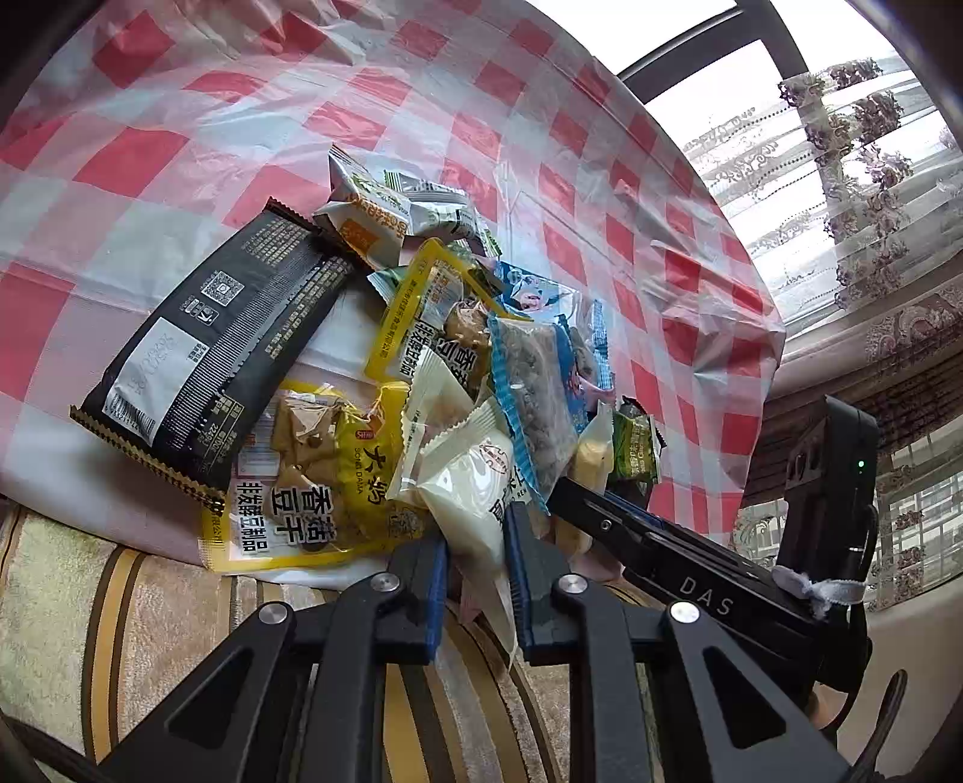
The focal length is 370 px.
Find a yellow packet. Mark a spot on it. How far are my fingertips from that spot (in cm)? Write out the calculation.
Where the fingertips would meet: at (474, 512), depth ≈ 13.1 cm
Yellow packet: at (439, 281), depth ≈ 17.0 cm
Forward = object depth − fingertip depth = 17.0 − 13.1 = 3.9 cm
Right of the fingertips ≈ -1.7 cm
Down from the fingertips ≈ -9.9 cm
Total distance = √(forward² + right² + down²) = √(3.9² + (-1.7)² + (-9.9)²) = 10.8 cm
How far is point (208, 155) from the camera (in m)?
0.126
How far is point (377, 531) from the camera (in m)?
0.131
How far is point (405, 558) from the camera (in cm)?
9.4
